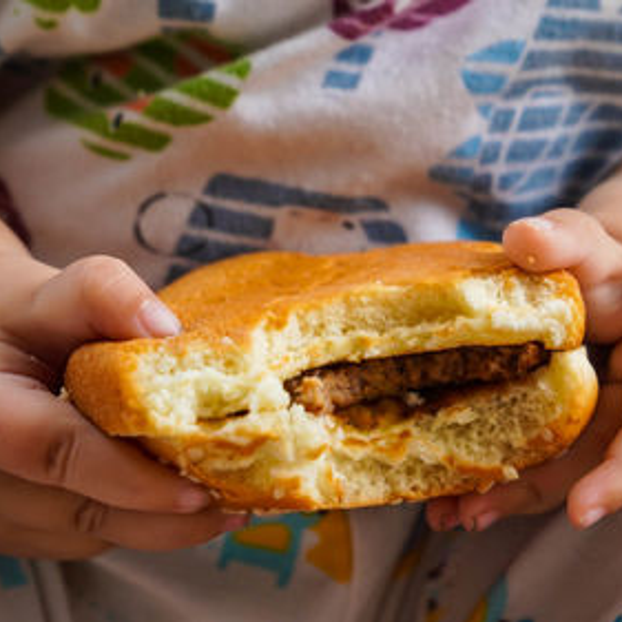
1. From the hamburger at <348, 375>, how far is the meat patty at <412, 375> in inches? Reply in plain English.
The distance separating the hamburger at <348, 375> and the meat patty at <412, 375> is roughly 0.5 inches.
2. Before I go further, how long is the hamburger at <348, 375> in inches? Reply in plain English.
In real life, the hamburger at <348, 375> is about 3.7 inches long.
